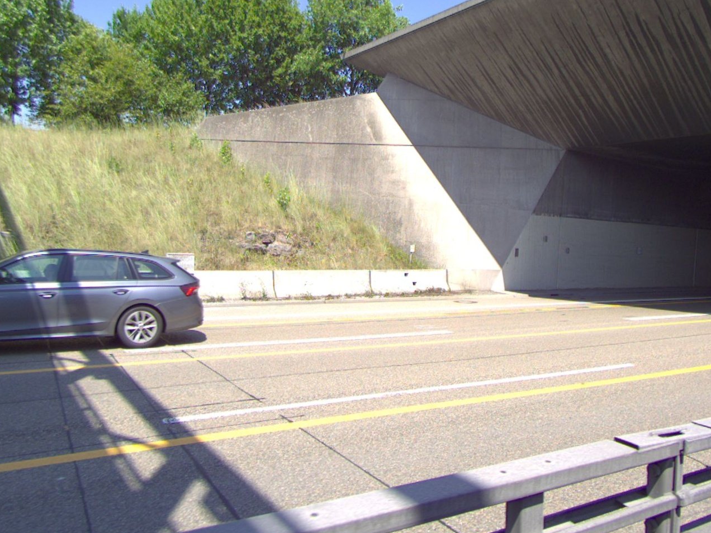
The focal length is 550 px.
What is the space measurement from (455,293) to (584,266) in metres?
8.76

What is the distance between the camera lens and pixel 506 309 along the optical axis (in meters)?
15.2

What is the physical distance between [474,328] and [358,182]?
1326 centimetres

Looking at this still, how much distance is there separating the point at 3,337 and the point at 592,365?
815 cm

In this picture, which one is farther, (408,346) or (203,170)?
(203,170)

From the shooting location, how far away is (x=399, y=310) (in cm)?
1434

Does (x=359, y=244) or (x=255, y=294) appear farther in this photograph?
(x=359, y=244)

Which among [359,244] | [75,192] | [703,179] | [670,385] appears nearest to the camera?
[670,385]

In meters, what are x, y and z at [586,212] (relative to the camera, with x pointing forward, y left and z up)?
(24.75, -10.23, 2.32)

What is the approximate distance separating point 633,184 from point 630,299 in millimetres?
9190

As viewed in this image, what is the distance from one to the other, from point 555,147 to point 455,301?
33.4ft

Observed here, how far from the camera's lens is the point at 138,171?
2076cm

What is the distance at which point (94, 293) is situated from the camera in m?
7.92

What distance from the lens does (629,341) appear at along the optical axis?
32.6 feet

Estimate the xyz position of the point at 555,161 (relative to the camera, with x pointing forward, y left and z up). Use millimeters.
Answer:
(23295, -8370, 4261)

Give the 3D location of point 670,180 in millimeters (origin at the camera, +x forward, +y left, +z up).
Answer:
(28030, -15755, 4177)

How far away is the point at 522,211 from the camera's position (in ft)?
73.9

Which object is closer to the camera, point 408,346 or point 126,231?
point 408,346

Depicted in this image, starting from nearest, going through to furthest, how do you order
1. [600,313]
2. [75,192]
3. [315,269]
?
[600,313] → [315,269] → [75,192]

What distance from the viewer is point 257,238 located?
2007cm

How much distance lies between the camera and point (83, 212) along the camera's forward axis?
708 inches

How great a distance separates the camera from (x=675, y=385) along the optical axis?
6.71 m

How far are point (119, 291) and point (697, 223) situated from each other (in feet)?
101
